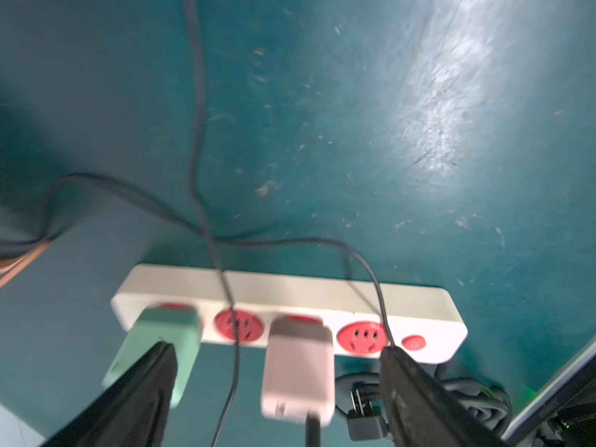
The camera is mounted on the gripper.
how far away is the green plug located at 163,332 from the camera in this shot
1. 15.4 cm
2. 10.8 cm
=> 1.
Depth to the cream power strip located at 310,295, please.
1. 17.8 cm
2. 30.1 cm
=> 1.
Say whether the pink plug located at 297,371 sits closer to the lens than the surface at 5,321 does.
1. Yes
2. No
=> 1.
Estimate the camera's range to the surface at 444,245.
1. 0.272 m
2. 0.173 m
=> 2.
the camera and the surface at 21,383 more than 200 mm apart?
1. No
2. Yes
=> 2.
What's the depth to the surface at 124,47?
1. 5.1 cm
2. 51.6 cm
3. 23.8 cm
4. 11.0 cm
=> 4.
